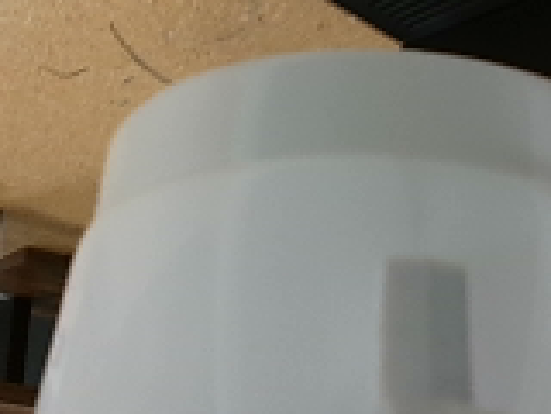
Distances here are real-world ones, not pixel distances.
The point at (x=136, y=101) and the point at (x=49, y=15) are 4.1 inches apart.
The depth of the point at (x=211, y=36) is 21.4 inches.
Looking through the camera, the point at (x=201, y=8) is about 20.3 inches away.
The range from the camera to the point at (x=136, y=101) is 24.5 inches.
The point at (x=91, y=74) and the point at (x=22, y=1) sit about 3.2 inches from each other.
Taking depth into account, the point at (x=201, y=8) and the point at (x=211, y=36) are 1.1 inches apart.
